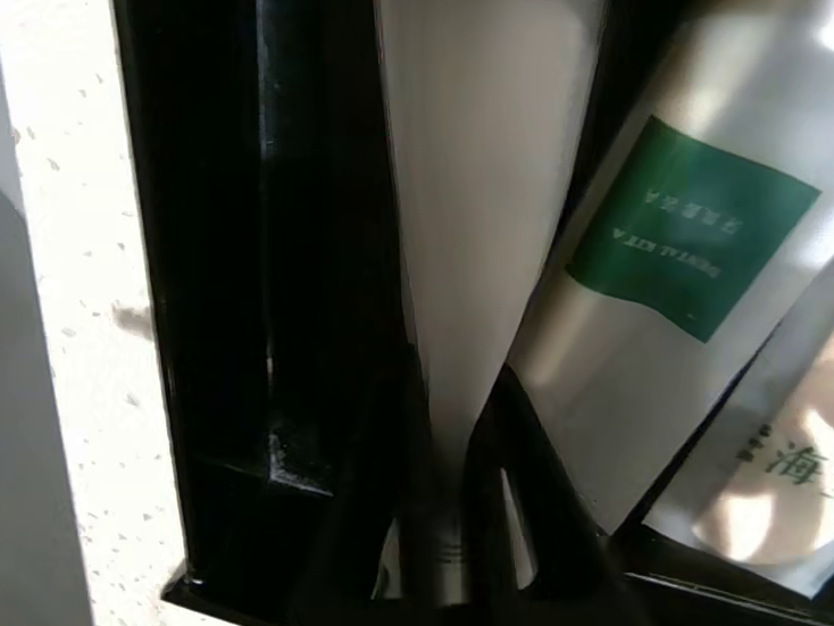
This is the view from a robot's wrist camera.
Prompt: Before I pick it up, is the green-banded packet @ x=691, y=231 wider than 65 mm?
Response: Nope

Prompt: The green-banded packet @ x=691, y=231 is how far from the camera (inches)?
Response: 4.5 in

